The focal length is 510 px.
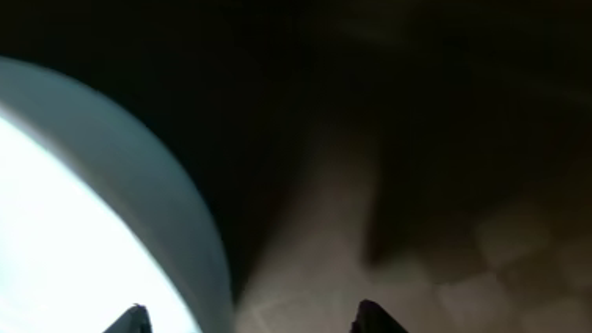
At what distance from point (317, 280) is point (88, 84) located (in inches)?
2.52

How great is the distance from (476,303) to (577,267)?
21 millimetres

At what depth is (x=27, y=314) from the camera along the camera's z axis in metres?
0.112

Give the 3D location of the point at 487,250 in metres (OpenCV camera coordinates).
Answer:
(0.039, 0.017, 0.108)

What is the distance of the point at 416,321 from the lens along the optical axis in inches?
4.52

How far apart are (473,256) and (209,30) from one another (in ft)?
0.230

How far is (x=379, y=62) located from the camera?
9.7 cm

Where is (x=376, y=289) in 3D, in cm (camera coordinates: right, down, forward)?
(1.7, 2.7, 11.3)

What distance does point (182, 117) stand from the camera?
0.102 m

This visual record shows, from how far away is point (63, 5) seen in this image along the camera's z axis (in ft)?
0.313

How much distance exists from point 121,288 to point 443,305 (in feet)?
0.229

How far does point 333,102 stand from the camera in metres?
0.100

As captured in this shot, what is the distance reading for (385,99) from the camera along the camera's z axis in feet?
0.325

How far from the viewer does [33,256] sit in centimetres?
10.7

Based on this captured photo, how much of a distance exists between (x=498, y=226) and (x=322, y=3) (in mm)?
56

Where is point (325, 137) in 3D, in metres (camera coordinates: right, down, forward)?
(0.006, -0.006, 0.102)

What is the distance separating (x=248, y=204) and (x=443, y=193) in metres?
0.039

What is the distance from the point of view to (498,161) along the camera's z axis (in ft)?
0.335
